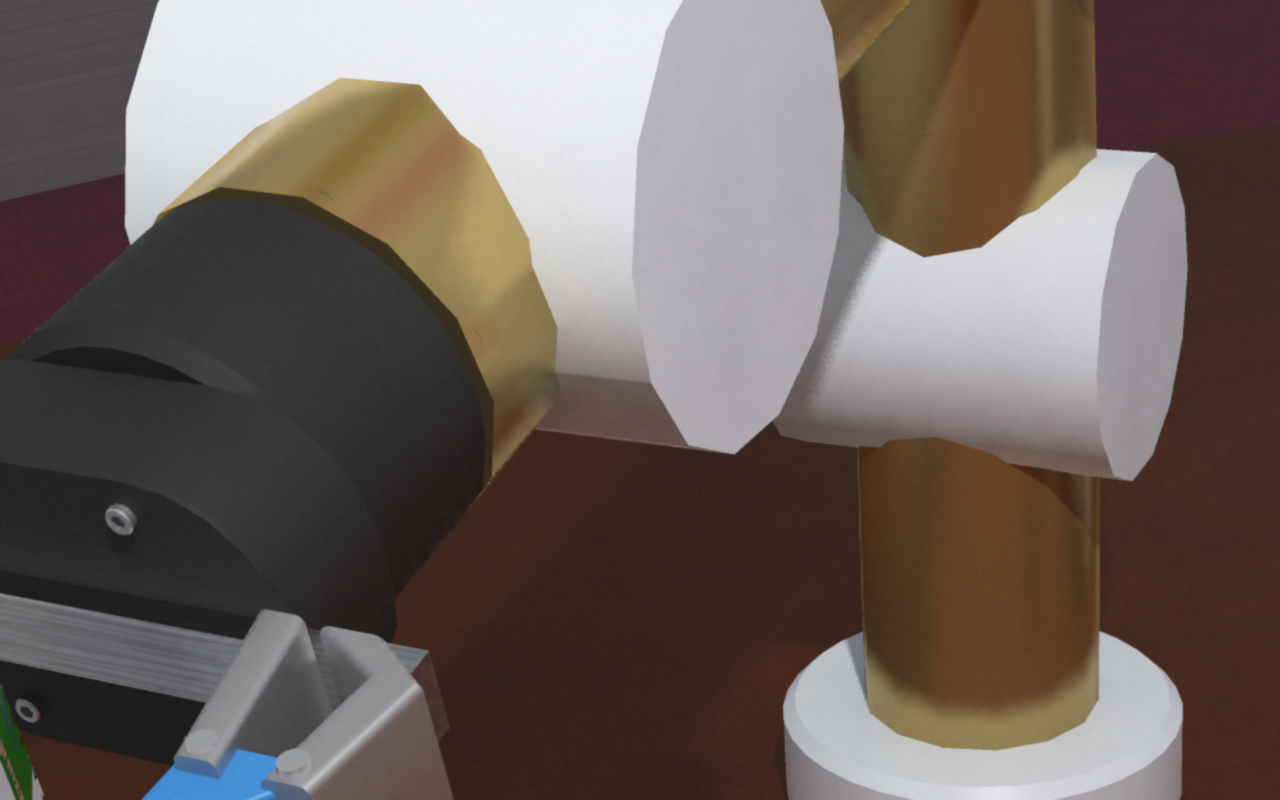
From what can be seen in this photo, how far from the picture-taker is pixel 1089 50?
76.0cm

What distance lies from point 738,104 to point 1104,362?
0.960 feet

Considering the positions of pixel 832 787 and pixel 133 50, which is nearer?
pixel 832 787

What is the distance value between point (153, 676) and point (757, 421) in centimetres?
14.7

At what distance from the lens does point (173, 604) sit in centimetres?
40.1

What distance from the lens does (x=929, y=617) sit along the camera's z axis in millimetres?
810

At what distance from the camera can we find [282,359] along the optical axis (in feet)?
1.361

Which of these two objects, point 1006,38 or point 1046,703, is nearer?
point 1006,38

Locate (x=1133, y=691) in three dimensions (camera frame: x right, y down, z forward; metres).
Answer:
(0.158, 0.093, 0.851)

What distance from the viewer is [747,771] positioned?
0.888m

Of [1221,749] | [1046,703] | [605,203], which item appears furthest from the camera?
[1221,749]

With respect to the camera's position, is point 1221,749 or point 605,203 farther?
point 1221,749

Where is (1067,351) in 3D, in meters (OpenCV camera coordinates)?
(0.120, -0.014, 0.747)

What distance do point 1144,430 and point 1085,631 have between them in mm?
68

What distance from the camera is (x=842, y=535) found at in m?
1.060

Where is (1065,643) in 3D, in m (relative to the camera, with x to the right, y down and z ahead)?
(0.131, 0.075, 0.817)

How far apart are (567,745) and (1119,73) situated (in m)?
3.496

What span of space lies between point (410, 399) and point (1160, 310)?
0.420 m

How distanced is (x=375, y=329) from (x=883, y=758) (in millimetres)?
427

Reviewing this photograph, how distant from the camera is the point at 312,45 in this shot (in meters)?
0.480

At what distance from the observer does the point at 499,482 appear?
3.714 feet

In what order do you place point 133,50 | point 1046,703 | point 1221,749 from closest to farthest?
point 1046,703 → point 1221,749 → point 133,50

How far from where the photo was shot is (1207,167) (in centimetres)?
149.2
